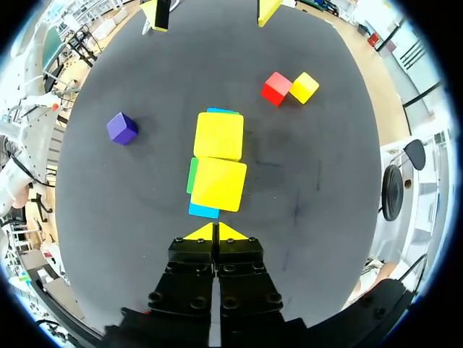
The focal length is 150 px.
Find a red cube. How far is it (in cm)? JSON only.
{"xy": [277, 86], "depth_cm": 16.5}
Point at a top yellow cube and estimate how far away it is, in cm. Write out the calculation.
Location: (219, 130)
Endpoints: (196, 134), (242, 137)
Apparent size = √((242 − 196)² + (137 − 134)²) = 46 px
Actual size ≈ 2.9 cm
Depth = focal length × actual size / apparent size = 150 × 2.9 / 46 = 9.5 cm
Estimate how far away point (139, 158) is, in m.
0.185
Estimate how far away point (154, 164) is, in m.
0.184
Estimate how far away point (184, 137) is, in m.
0.187
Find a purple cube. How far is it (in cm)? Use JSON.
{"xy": [123, 130], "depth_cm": 16.0}
